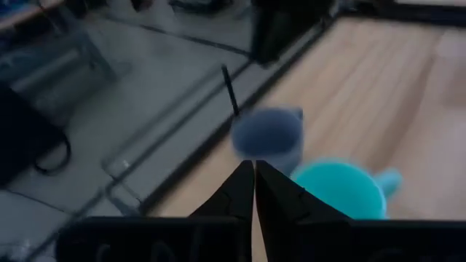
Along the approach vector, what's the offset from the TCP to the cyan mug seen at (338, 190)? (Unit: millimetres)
121 mm
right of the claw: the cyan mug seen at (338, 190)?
yes
